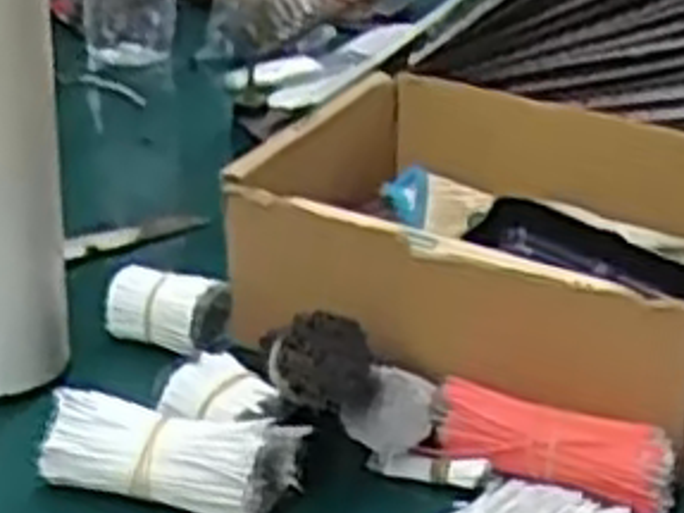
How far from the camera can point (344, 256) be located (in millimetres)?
577

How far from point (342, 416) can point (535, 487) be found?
0.080 metres

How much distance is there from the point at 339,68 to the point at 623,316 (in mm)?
490

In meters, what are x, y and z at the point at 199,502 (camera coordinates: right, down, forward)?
(-0.053, 0.092, 0.506)

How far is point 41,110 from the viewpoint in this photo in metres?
0.552

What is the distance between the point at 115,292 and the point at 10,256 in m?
0.068

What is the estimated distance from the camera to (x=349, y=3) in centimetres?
114.8

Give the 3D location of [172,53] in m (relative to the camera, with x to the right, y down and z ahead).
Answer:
(-0.129, -0.154, 1.050)

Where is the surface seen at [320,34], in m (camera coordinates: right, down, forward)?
(-0.017, -0.173, 1.077)

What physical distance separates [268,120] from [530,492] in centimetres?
42.0

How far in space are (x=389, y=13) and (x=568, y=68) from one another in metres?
0.374

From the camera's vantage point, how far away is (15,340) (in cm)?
57.9

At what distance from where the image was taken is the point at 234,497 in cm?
49.9

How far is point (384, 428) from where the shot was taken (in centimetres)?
53.4

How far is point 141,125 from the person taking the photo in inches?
39.05

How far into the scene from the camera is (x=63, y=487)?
524mm

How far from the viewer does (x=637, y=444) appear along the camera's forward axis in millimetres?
514
